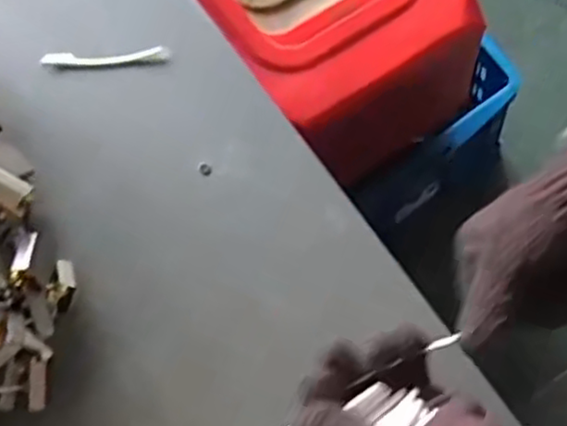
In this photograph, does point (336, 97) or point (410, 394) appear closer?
point (410, 394)

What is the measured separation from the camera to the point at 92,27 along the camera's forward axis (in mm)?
610

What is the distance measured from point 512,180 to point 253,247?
79.0 cm

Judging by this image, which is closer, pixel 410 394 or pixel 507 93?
pixel 410 394

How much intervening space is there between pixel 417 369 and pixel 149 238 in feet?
0.802

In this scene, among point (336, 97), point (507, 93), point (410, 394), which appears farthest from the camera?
point (507, 93)

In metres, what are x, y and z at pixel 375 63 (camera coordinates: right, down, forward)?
(0.095, -0.151, 0.708)

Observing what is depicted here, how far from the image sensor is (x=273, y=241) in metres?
0.547

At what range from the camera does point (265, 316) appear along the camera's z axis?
0.539 meters

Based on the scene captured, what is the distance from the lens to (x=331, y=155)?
1.072 m

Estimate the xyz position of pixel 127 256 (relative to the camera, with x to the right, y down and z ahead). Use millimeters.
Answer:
(-112, 33, 557)

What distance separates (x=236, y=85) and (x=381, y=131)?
0.505 m

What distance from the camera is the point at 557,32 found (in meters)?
1.168

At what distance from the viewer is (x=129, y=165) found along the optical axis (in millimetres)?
576

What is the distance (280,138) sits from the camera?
0.554m

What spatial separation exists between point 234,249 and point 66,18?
0.793 feet

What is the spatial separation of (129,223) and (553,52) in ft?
2.871

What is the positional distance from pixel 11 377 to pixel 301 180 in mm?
241

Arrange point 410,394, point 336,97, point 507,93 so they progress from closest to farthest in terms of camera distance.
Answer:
point 410,394
point 336,97
point 507,93

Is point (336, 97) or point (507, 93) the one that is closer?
point (336, 97)

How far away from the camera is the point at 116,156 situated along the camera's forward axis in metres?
0.579

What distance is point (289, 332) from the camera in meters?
0.533

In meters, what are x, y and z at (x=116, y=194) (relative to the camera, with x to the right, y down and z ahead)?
(-0.123, -0.014, 0.572)
